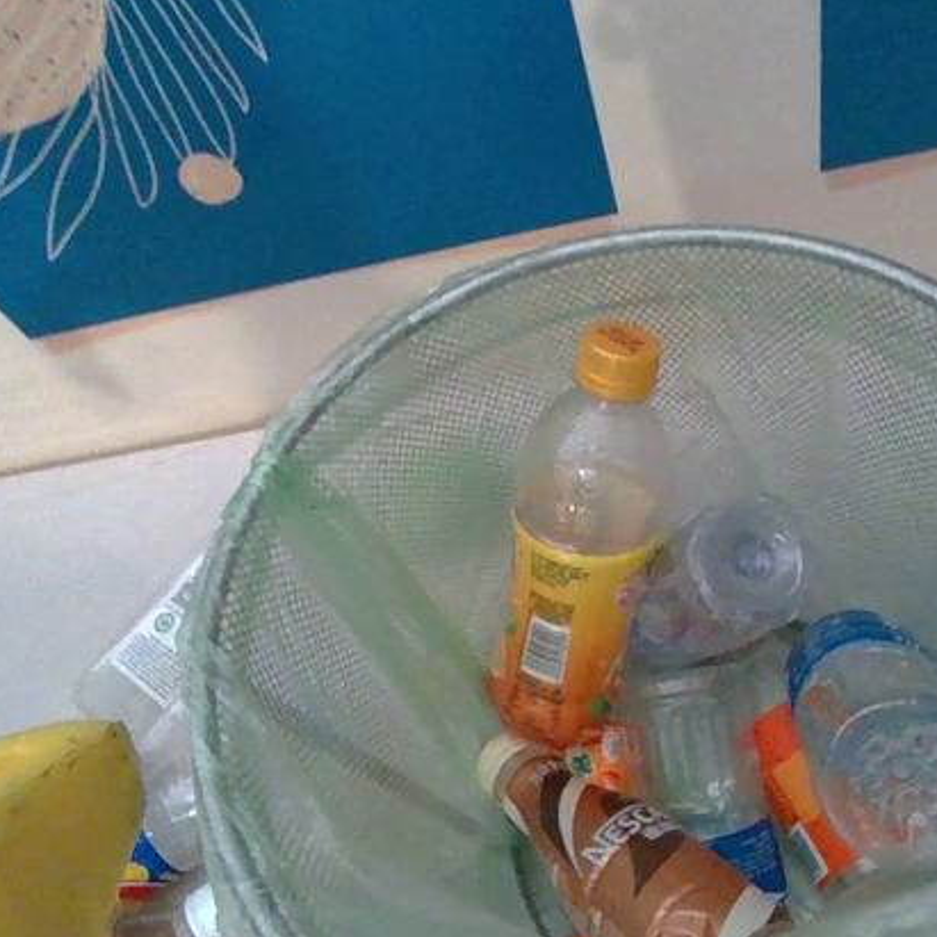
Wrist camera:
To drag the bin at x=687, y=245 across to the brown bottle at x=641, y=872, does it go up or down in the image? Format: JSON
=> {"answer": "down"}
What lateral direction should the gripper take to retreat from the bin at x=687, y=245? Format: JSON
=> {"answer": "left"}
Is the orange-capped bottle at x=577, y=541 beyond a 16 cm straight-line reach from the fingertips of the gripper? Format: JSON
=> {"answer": true}
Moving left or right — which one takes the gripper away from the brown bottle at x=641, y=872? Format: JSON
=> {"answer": "left"}
